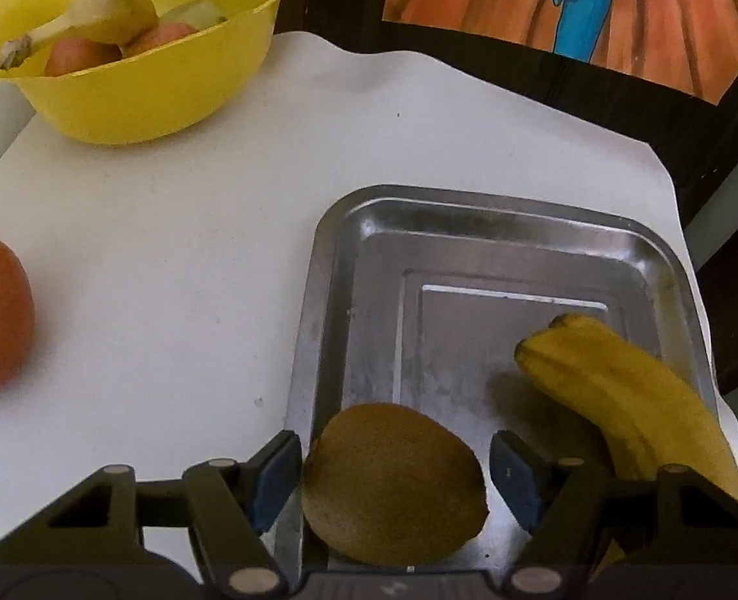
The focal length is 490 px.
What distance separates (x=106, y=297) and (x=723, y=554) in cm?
25.4

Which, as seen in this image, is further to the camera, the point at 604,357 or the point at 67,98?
the point at 67,98

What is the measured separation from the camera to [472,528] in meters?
0.132

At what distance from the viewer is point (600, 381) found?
16.7cm

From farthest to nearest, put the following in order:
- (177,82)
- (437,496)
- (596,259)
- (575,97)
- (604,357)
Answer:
1. (575,97)
2. (596,259)
3. (177,82)
4. (604,357)
5. (437,496)

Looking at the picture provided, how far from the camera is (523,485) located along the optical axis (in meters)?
0.105

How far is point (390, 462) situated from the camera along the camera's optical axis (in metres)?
0.129

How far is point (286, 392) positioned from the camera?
20.5cm

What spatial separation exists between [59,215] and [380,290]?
0.194 meters

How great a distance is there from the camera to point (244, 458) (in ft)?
0.616

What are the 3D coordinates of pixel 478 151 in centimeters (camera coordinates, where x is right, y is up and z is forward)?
(7.2, 10.0, 30.6)

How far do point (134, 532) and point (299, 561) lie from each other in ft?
0.345

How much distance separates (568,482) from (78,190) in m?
0.293

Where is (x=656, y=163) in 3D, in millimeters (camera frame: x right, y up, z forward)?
(239, 118, 341)

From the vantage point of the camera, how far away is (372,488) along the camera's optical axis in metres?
0.127

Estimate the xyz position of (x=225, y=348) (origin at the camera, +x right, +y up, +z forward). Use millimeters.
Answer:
(-66, -21, 212)

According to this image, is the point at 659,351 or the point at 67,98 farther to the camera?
the point at 659,351

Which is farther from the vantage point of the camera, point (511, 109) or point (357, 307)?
point (511, 109)

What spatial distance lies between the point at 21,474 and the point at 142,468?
0.210 feet

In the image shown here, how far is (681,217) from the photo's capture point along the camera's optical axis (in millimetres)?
917

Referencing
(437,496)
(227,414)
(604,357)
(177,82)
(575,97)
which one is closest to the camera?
(437,496)

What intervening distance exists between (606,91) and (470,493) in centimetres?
74.4

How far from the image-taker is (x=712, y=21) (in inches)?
19.87
